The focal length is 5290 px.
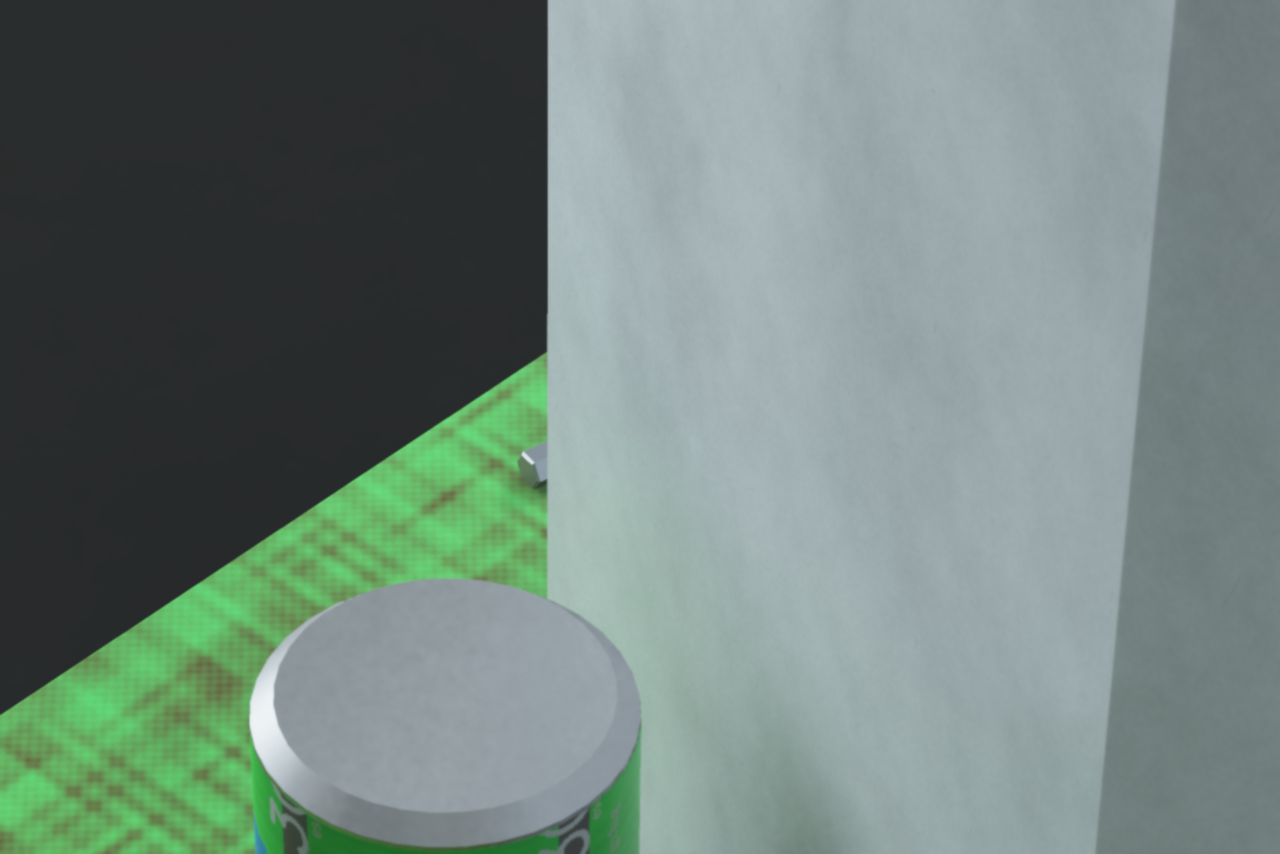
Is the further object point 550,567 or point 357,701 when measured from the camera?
point 550,567

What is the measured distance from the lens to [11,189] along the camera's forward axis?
90.45 inches

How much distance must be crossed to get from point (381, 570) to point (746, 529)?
0.211 m

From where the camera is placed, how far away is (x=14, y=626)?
6.828ft

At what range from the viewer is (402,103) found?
2.349 m

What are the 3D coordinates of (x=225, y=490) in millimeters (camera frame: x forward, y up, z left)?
(2145, -26, 168)

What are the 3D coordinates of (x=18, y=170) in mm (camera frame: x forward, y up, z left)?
(2308, 112, 271)

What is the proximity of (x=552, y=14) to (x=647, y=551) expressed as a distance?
99mm

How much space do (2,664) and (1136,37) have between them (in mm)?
1419

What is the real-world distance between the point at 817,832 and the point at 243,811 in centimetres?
18.0

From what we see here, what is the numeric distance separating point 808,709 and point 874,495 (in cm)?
6.9

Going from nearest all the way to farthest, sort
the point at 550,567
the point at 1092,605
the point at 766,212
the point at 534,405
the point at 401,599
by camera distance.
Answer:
the point at 1092,605 → the point at 766,212 → the point at 401,599 → the point at 550,567 → the point at 534,405

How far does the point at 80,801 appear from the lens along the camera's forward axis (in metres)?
1.044

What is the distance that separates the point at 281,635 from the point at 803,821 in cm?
20.6

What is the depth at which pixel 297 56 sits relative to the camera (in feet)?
7.792

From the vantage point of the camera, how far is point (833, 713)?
2.871 feet

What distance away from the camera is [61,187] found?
2.299 m

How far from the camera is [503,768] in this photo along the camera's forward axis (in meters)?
0.876

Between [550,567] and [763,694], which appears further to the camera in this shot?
[550,567]

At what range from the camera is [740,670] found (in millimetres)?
921

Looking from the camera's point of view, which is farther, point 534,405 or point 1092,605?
point 534,405

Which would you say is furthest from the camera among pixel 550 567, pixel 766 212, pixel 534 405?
pixel 534 405

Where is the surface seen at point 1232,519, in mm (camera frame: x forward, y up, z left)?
(683, -12, -76)
